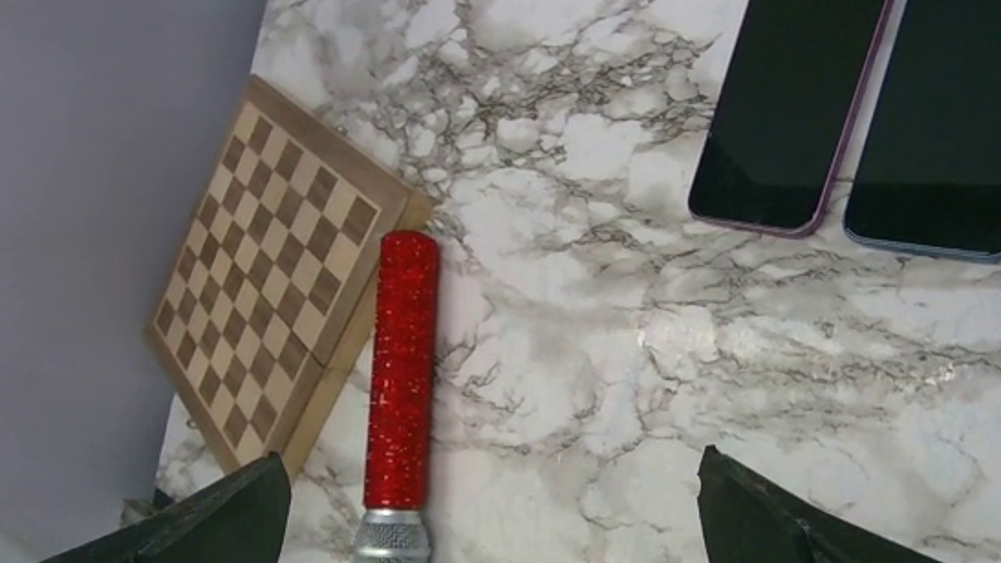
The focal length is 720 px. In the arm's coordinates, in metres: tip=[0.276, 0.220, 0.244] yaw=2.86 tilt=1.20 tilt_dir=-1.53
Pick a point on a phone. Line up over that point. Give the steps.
Phone: pixel (998, 15)
Going straight down, the gripper lands at: (826, 503)
Gap right in the image ≈ 0.093 m
Gap up in the image ≈ 0.196 m
Image right, in the arm's axes = (cos(yaw), sin(yaw)) = (cos(2.86), sin(2.86)) = (-0.961, 0.278)
Image up, in the arm's axes = (-sin(yaw), cos(yaw)) = (-0.278, -0.961)
Move = gap right × image right + gap up × image up = 0.093 × (-0.961, 0.278) + 0.196 × (-0.278, -0.961) = (-0.144, -0.163) m
New position = tip + move = (0.276, 0.220) + (-0.144, -0.163) = (0.132, 0.057) m
Length of the move = √((-0.144)² + (-0.163)²) = 0.217 m
Lined up to begin with (within 0.02 m)? 0.217 ≥ 0.02, so no
